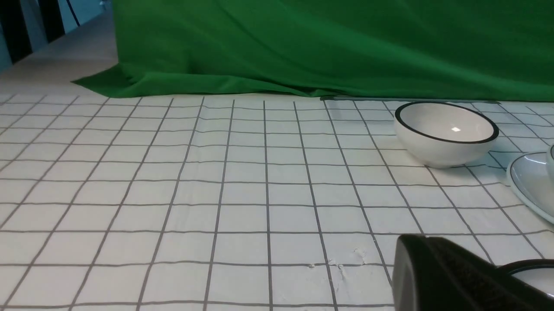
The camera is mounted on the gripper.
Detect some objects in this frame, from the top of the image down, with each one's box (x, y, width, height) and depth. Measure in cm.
green cloth: [75, 0, 479, 101]; 62.5 cm
white bowl: [395, 102, 104, 66]; 48.8 cm
white plate: [506, 152, 48, 72]; 43.4 cm

